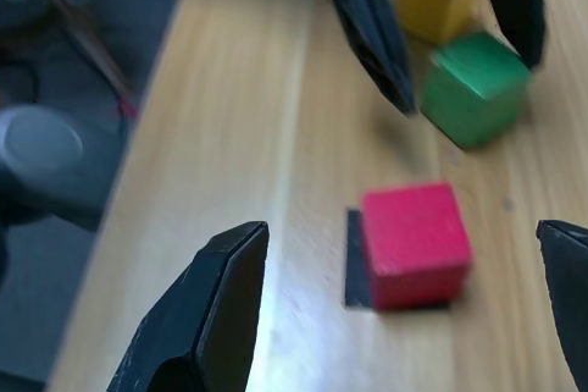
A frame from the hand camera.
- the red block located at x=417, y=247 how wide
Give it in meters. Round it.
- 0.04 m
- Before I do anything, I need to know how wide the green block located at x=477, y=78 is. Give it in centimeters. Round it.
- 6 cm
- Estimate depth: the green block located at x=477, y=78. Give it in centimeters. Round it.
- 25 cm
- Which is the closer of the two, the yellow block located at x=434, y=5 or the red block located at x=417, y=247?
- The red block
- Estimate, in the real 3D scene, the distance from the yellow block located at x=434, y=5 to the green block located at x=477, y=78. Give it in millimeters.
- 86 mm
